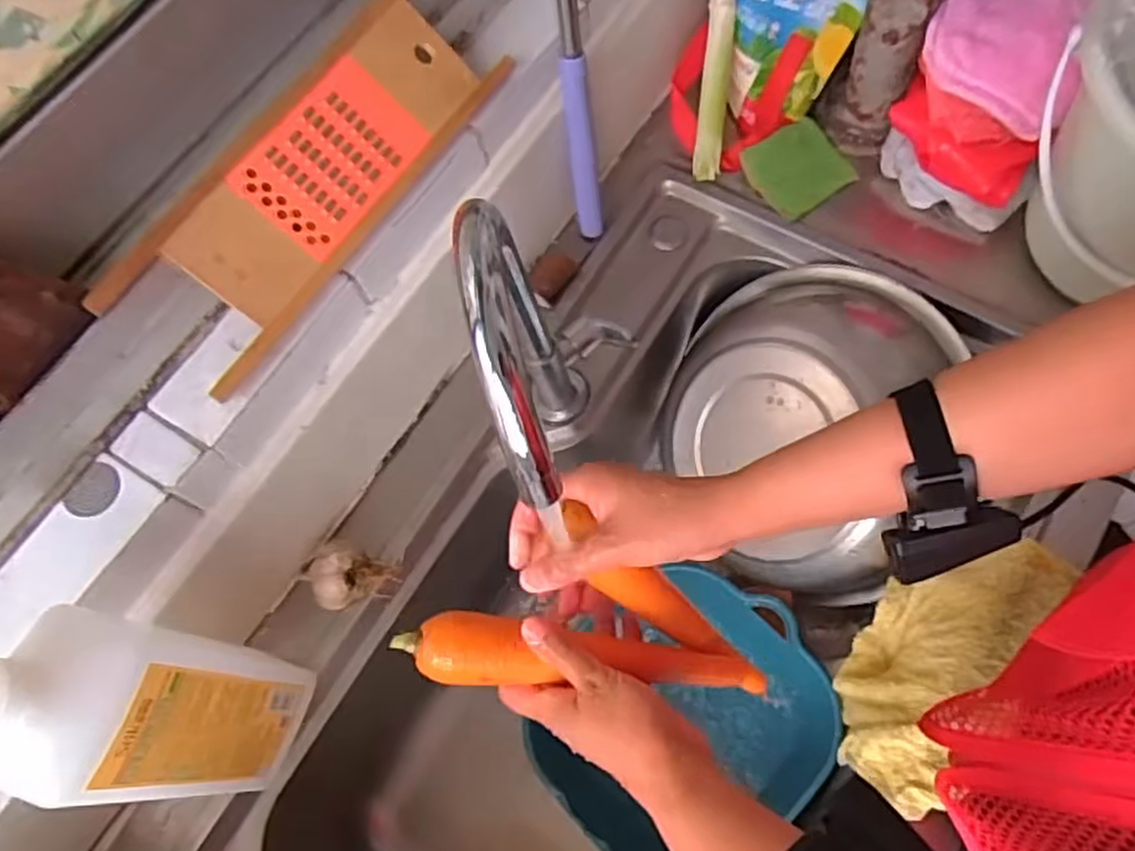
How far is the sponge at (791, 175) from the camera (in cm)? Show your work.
Edges: (758, 195), (832, 142)
Real span ≈ 8.6 cm
Span in pixels = sqrt((832 - 758)^2 + (195 - 142)^2) = 91 px
Focal length ≈ 770 px
Depth = focal length * real span / span in pixels = 770 * 8.6 / 91 = 72.8 cm
